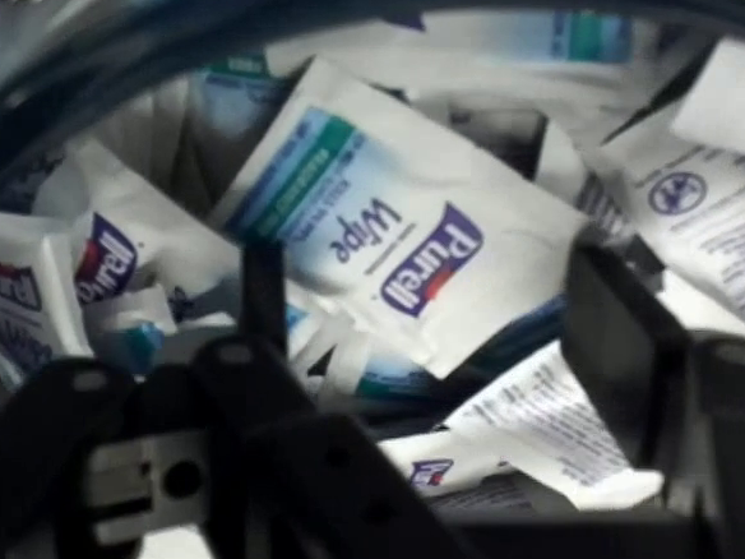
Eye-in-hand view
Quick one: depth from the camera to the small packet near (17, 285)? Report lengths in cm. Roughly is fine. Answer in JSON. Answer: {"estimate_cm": 16}
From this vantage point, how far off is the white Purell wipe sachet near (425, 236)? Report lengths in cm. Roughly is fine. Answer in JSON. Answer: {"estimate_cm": 16}
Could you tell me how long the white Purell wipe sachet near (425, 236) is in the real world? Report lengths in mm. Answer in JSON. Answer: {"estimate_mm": 58}
